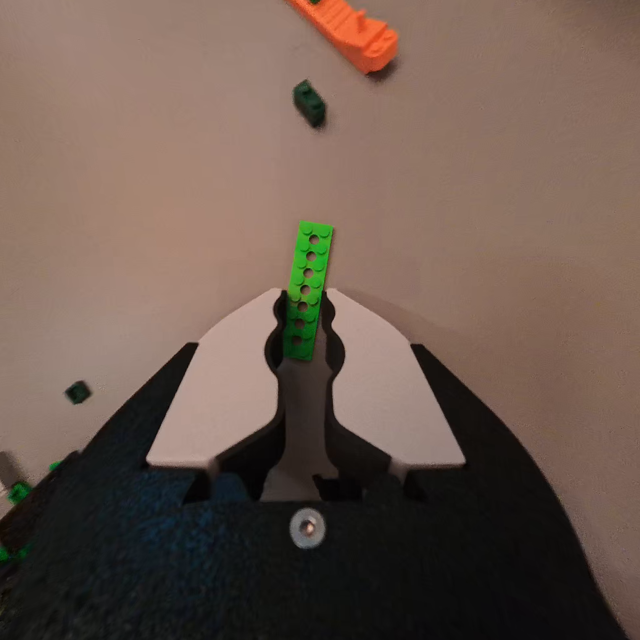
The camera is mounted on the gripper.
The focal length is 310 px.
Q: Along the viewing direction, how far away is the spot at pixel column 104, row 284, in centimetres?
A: 14cm
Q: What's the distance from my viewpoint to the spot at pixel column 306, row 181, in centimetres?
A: 15cm
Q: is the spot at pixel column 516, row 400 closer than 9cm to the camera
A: no
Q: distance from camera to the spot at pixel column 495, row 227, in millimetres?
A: 152mm
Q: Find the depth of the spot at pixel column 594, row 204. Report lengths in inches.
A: 6in
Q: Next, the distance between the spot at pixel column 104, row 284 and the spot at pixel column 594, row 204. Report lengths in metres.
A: 0.24m
